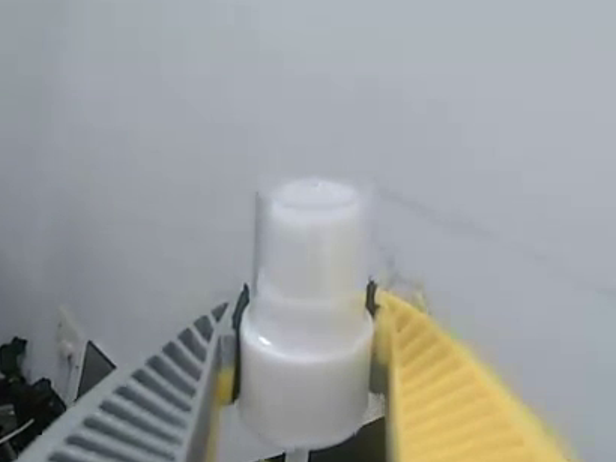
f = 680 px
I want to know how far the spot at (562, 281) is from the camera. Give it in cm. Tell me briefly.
The spot at (562, 281) sits about 43.3 centimeters away.
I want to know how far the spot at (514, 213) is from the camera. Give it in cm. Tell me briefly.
The spot at (514, 213) sits about 45.2 centimeters away.
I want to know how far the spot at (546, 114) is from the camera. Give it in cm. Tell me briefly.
The spot at (546, 114) sits about 42.9 centimeters away.
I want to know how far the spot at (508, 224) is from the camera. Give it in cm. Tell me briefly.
The spot at (508, 224) sits about 45.6 centimeters away.
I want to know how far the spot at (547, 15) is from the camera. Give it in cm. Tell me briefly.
The spot at (547, 15) sits about 42.2 centimeters away.
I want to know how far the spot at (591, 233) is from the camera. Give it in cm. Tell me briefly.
The spot at (591, 233) sits about 41.8 centimeters away.
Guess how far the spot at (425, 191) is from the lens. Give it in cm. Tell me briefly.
Somewhere near 50.1 centimeters.
